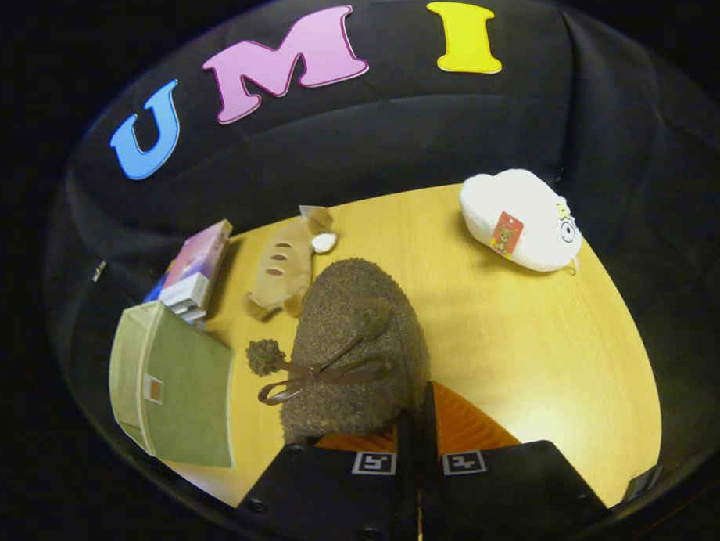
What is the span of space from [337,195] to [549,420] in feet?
2.196

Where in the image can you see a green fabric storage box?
(175, 387)

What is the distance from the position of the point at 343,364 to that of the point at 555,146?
2.733 ft

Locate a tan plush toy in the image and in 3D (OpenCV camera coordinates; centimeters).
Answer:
(288, 266), at (-11.6, -0.8, 40.5)

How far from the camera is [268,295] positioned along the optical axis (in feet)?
1.267

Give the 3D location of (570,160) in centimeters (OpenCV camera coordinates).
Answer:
(60.8, -41.1, 51.8)

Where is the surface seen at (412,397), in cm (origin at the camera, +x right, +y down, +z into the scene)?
(2.2, 6.9, 10.6)

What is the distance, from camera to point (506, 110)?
1.455ft

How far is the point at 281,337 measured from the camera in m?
0.385

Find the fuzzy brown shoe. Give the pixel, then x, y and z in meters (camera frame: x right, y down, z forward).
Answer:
(350, 351), at (-0.006, 0.046, 0.123)

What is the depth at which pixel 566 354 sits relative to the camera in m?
0.215

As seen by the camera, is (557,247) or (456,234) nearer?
(557,247)

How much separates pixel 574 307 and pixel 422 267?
23.9 centimetres

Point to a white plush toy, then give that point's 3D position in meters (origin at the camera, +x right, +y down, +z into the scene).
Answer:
(523, 220), at (0.182, -0.070, 0.244)

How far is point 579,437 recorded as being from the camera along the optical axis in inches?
5.42

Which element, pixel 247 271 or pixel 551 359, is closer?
pixel 551 359

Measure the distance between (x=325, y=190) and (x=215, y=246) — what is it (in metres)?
0.310

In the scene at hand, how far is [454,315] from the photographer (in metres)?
0.314

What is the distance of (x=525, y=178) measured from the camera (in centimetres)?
27.2

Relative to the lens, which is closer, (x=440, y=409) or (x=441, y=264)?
(x=440, y=409)

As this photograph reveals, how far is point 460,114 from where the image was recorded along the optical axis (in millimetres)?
467
